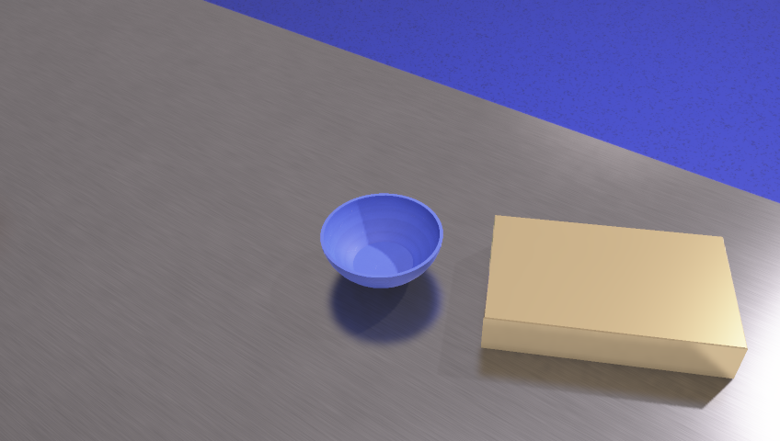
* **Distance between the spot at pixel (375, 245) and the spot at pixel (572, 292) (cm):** 17.5 cm
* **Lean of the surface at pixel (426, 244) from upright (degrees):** 39°
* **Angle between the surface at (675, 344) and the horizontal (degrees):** 88°
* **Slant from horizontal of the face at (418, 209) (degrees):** 75°
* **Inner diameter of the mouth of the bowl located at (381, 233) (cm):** 9.5 cm
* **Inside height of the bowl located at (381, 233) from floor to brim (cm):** 3.4 cm
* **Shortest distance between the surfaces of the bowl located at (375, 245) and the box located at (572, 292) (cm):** 4.0 cm
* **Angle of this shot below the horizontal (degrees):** 42°
